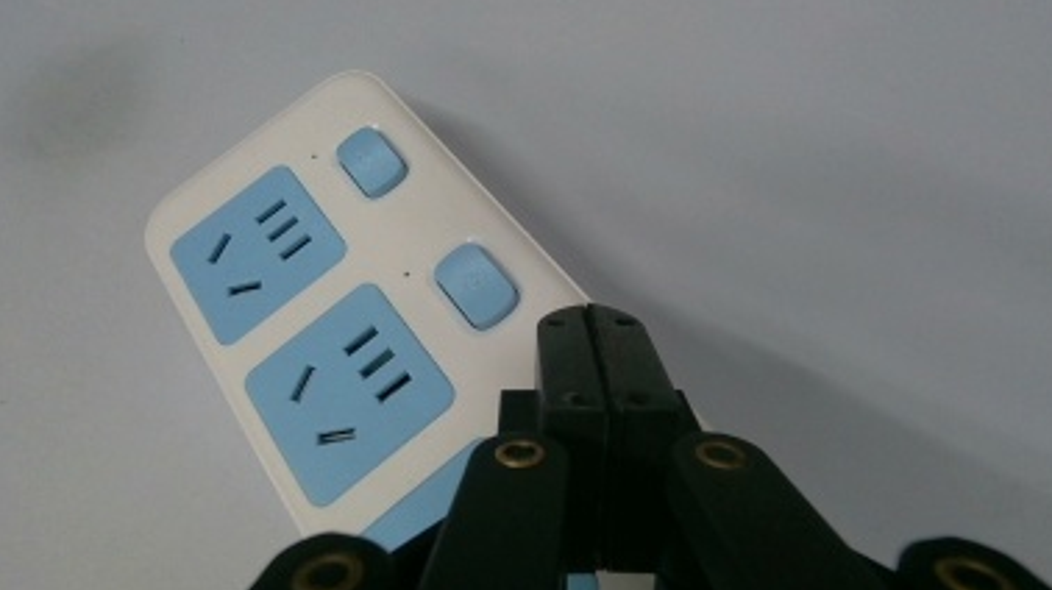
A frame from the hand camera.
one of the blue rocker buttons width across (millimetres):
12
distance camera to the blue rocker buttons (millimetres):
121
